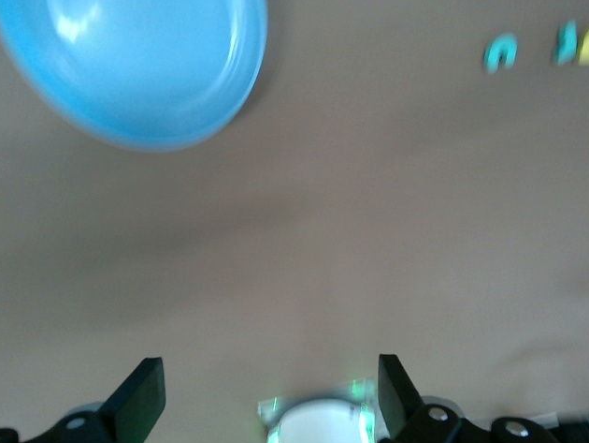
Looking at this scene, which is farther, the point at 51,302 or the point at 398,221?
the point at 51,302

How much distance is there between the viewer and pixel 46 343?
0.475 m

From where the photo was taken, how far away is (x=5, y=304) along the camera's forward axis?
438mm

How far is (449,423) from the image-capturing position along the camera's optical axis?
98 mm

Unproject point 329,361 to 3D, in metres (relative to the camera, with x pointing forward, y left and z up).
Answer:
(0.530, -0.052, -0.207)

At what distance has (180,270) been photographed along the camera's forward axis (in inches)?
16.79

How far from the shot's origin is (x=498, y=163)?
0.380 metres

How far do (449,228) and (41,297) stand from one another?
494 mm

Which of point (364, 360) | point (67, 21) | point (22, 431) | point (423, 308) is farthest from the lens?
point (22, 431)

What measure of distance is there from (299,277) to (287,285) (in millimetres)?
19

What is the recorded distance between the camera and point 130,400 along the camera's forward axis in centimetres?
11.8

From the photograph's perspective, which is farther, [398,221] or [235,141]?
[398,221]

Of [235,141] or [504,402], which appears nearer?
[235,141]

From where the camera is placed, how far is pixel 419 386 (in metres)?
0.575

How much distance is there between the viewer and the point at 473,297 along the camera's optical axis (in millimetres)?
479

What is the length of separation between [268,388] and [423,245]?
1.062ft

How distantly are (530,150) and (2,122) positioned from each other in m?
0.513

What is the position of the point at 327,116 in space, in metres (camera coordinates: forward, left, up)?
(0.344, -0.031, 0.099)

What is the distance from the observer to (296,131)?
350 mm

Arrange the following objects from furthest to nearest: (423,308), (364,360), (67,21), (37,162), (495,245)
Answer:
1. (364,360)
2. (423,308)
3. (495,245)
4. (37,162)
5. (67,21)

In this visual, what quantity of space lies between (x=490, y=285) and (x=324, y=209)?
254mm

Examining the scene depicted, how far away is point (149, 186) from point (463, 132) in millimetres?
321

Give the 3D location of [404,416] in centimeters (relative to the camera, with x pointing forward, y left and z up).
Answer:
(11.3, -3.5, -6.2)
